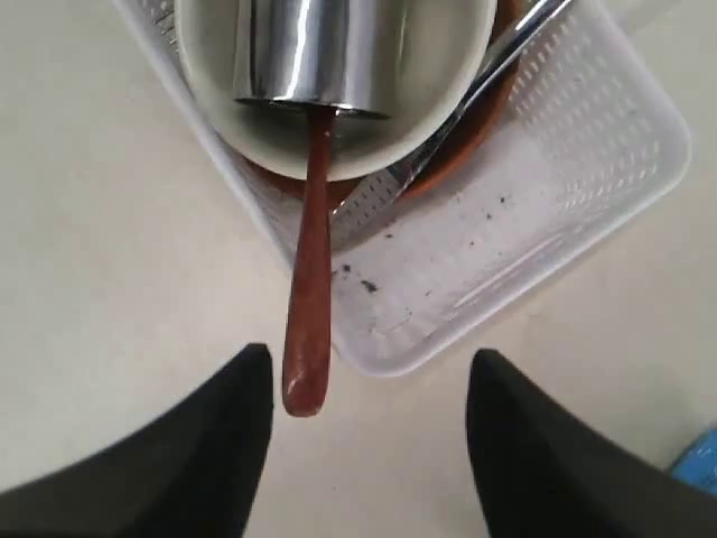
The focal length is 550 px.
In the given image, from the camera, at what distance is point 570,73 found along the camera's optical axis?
0.806 feet

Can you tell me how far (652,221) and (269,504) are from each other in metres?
0.237

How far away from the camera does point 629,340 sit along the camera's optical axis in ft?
0.908

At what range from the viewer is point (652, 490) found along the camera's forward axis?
0.067 metres

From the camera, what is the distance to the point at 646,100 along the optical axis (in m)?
0.216

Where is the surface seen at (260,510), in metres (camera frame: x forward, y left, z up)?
(0.265, 0.047, -0.125)

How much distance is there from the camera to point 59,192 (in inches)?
11.32

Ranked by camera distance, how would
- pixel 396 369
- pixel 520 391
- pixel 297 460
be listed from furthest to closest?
1. pixel 297 460
2. pixel 396 369
3. pixel 520 391

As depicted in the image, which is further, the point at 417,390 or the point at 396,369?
the point at 417,390

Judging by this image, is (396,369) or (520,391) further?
(396,369)

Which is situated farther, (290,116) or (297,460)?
(297,460)

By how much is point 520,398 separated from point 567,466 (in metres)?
0.020

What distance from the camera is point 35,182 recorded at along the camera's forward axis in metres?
0.288

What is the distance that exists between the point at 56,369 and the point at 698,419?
31.5 cm

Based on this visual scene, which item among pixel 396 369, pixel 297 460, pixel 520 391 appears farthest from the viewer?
pixel 297 460

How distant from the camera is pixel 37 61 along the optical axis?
0.296 metres

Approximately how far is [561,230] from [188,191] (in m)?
0.191

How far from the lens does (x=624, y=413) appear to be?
271 millimetres

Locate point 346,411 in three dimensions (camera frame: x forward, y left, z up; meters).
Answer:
(0.270, 0.006, -0.080)

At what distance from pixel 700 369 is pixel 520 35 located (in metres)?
0.186

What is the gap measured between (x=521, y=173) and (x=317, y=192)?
13.6cm

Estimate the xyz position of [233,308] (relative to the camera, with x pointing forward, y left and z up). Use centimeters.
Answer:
(27.7, 6.3, -3.1)

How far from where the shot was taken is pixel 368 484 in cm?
26.6
